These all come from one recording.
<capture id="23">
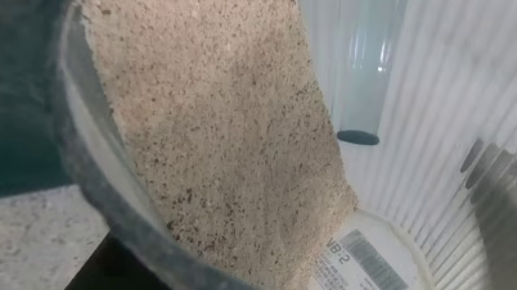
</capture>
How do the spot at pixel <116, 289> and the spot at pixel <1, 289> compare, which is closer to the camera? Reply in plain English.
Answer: It's the spot at pixel <116, 289>.
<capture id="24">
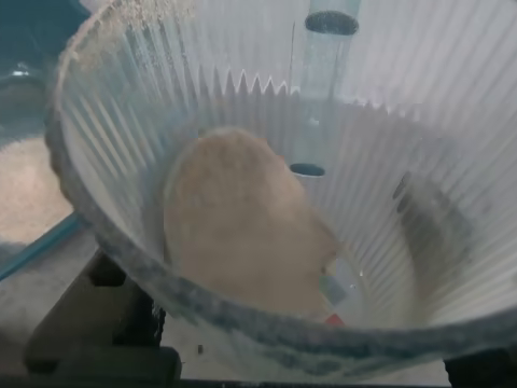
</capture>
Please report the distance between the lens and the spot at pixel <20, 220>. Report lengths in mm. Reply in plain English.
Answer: 253 mm from the camera.
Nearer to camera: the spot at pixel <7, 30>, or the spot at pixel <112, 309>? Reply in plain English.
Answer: The spot at pixel <112, 309> is in front.
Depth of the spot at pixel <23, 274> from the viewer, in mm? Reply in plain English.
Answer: Roughly 243 mm.
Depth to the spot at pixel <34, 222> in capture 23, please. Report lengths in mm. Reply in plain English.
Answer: Maybe 224 mm.
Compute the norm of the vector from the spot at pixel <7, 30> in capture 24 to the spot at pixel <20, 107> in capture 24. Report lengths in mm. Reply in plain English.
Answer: roughly 58 mm
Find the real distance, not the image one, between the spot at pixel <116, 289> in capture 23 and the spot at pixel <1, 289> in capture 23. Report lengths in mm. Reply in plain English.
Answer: About 176 mm, straight-line.
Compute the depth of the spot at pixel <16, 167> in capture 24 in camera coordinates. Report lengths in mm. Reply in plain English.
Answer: Somewhere near 271 mm.
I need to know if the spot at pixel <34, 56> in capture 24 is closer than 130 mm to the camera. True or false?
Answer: False
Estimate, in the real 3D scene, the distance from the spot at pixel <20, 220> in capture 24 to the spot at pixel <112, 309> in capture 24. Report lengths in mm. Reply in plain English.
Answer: Around 228 mm, point to point.
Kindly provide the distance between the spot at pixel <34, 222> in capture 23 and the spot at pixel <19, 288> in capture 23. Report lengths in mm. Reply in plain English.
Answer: Close to 35 mm.
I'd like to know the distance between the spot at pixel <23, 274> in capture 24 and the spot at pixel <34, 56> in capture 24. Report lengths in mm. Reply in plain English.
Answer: I get 175 mm.
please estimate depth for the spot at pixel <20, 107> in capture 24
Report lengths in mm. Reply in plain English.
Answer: 291 mm from the camera.
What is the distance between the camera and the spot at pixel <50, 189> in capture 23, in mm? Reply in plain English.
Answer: It's roughly 230 mm from the lens.
